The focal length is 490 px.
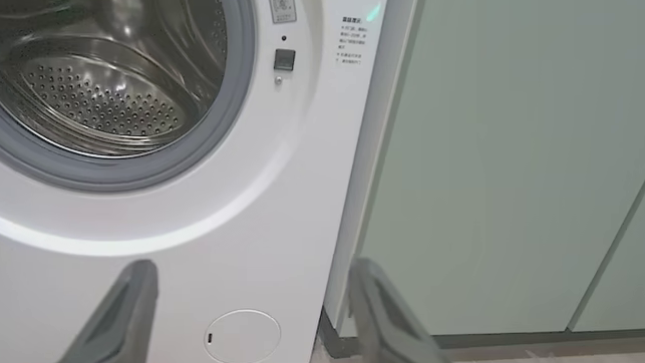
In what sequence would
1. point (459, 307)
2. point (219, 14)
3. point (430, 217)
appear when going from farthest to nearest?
point (459, 307) > point (430, 217) > point (219, 14)

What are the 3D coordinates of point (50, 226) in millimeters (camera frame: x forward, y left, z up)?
(556, 324, -53)

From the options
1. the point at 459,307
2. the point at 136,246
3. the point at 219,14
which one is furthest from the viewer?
the point at 459,307

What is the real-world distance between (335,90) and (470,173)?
223 mm

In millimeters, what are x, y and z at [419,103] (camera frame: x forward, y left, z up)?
(590, -110, 88)

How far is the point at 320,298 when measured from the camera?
0.683 m

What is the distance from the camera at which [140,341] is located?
0.087m

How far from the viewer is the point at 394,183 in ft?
2.071

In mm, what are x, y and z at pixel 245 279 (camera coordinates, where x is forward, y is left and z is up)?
(640, 102, -129)

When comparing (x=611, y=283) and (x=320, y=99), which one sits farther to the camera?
(x=611, y=283)

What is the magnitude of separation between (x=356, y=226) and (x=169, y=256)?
0.244m

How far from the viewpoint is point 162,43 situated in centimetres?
51.2

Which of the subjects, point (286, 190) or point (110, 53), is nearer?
point (110, 53)

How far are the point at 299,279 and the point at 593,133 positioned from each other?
42.5 centimetres

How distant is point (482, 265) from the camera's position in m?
0.738

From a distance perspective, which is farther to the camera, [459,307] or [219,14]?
[459,307]

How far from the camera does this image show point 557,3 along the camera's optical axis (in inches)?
22.86

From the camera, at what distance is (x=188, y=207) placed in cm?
59.2

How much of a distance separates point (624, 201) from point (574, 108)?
19.9 centimetres

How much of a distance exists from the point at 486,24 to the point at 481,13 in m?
0.013

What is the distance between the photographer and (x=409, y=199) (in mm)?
649

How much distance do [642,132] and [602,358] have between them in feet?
1.557

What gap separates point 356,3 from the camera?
51.3 centimetres
